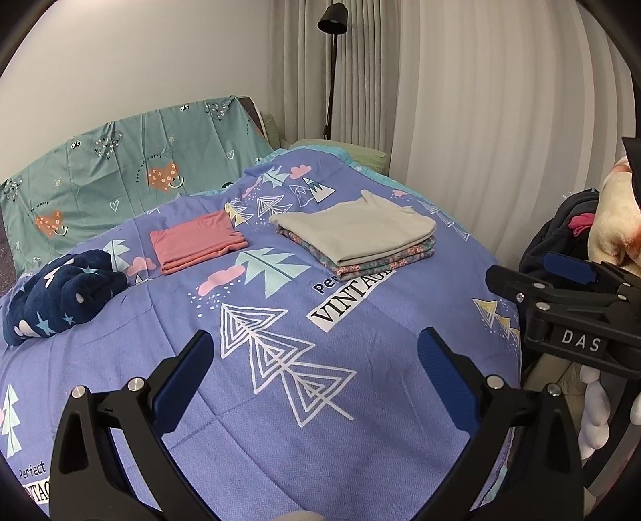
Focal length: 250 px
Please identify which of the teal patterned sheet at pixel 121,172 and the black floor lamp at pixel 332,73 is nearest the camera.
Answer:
teal patterned sheet
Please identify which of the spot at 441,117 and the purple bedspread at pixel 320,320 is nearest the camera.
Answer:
purple bedspread at pixel 320,320
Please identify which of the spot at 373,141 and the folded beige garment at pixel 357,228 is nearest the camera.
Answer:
folded beige garment at pixel 357,228
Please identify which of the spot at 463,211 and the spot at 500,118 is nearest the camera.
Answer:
spot at 500,118
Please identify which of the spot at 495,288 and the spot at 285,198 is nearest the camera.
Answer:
spot at 495,288
